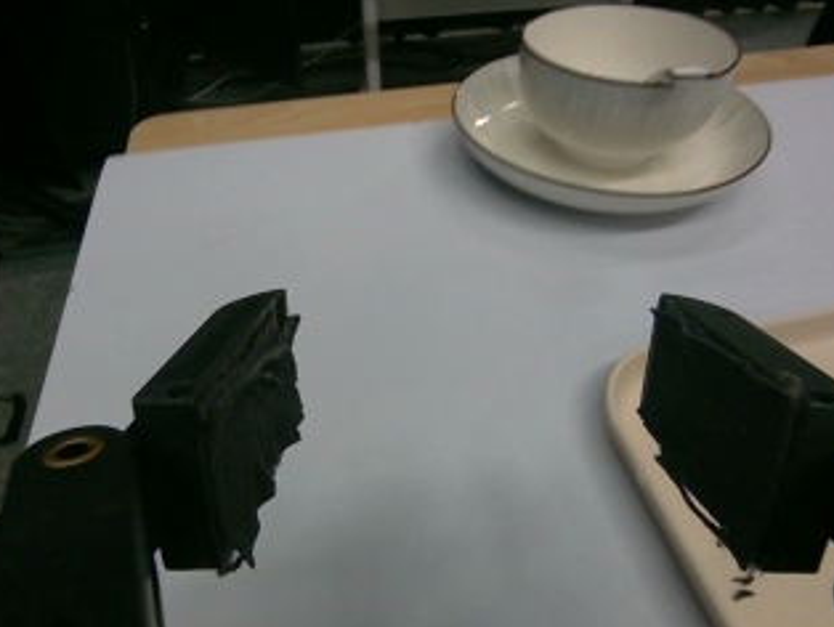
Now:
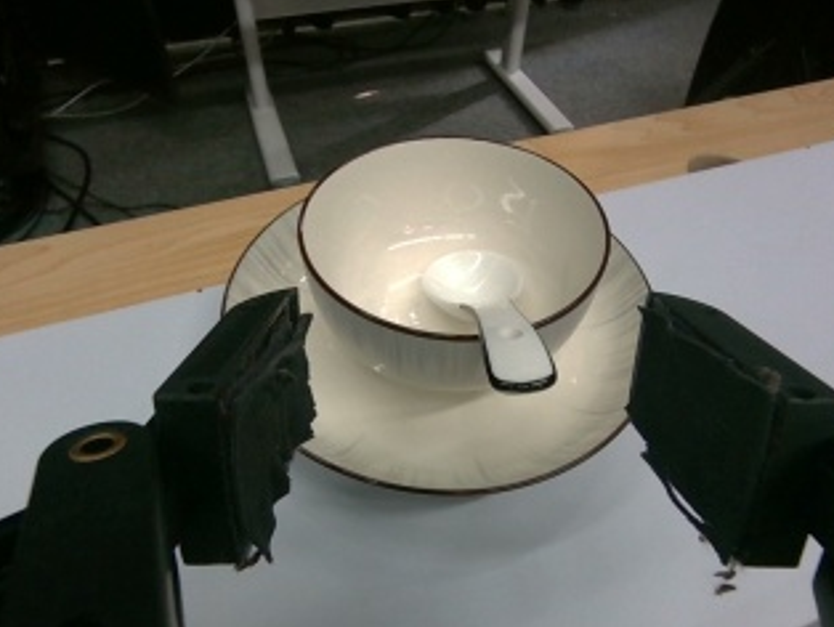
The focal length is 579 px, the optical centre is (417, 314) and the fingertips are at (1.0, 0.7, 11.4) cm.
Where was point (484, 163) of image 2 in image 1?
[643, 24]
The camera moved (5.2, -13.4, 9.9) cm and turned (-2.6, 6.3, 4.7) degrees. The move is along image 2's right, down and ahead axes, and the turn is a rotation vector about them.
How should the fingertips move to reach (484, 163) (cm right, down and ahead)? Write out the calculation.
Same point in image 1: (643, 24)
Lens distortion: small
Corrected for the turn = (643, 24) rotated by (2.6, -6.3, -4.7) degrees = (552, -14)
Shift in y = -14 − 163 = -177 px
Pixels from centre = -14 − 314 = -328 px
Depth = (focal length × move down − pixels from centre × move ahead) ÷ shift = (579 × (-13.4) − (-328) × 9.9) ÷ (-177) = (-7758.6 − (-3247.2)) ÷ (-177) = -4511.4 ÷ (-177) = 25.5 cm
Right of the camera = (x − centre x) × depth ÷ focal length = (484 − 417) × 25.5 ÷ 579 = 3.0 cm
Down from the camera = (y − centre y) × depth ÷ focal length = (163 − 314) × 25.5 ÷ 579 = -6.7 cm
Offset = (right, down, depth) − fingertips = (3.0, -6.7, 25.5) − (1.0, 0.7, 11.4) = (2.0, -7.4, 14.1) cm
Between the fingers? no
